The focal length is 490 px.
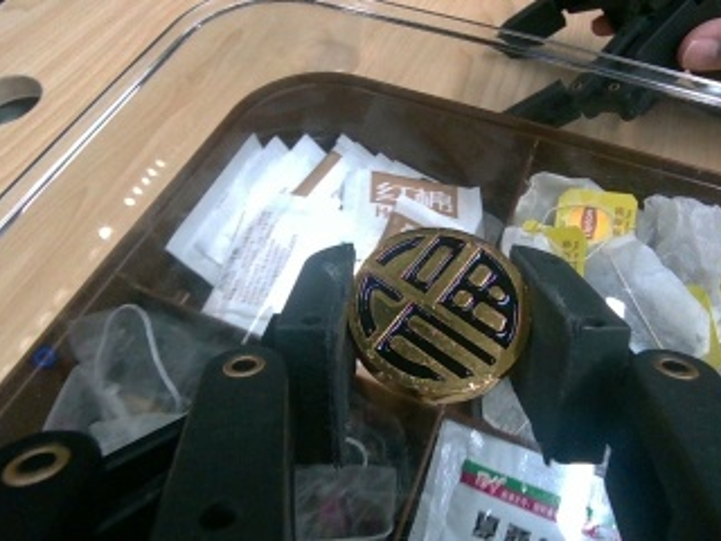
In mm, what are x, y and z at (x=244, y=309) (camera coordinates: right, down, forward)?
(-46, 16, 198)

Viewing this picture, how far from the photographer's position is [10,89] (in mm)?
344

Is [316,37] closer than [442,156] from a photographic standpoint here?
No

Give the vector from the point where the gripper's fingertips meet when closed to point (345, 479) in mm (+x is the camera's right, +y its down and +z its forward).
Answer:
(-20, 53, 29)

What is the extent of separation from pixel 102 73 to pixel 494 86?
0.262m

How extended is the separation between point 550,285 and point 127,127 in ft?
0.975

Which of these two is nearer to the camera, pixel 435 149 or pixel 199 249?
pixel 199 249

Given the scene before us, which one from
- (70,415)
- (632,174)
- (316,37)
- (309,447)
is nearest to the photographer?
(309,447)

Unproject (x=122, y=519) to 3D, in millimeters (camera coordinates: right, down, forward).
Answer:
(-30, 31, 62)

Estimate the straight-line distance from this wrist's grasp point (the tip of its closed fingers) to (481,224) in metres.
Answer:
0.131

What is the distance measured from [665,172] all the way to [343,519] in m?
0.177

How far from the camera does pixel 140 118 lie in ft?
1.019

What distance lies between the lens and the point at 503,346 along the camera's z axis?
0.089 metres

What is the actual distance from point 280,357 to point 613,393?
52mm

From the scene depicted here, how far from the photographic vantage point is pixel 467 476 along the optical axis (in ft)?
0.483

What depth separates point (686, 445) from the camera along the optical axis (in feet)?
0.177

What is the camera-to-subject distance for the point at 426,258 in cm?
10.0

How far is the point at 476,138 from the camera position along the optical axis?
221 mm

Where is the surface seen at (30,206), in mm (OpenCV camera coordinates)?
(-180, -35, 276)

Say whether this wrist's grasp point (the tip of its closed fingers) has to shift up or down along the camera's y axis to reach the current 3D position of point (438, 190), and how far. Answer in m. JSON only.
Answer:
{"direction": "up", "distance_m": 0.046}

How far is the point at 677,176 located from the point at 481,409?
12.6 centimetres

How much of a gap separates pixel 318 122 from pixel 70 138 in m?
0.159

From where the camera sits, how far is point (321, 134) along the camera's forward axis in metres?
0.249

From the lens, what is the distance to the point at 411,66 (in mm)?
325

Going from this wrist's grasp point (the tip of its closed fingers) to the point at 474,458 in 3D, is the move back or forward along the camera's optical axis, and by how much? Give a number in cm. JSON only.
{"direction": "forward", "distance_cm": 3.6}

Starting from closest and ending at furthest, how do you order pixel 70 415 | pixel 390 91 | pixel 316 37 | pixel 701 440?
pixel 701 440
pixel 70 415
pixel 390 91
pixel 316 37

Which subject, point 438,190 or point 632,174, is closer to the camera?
point 632,174
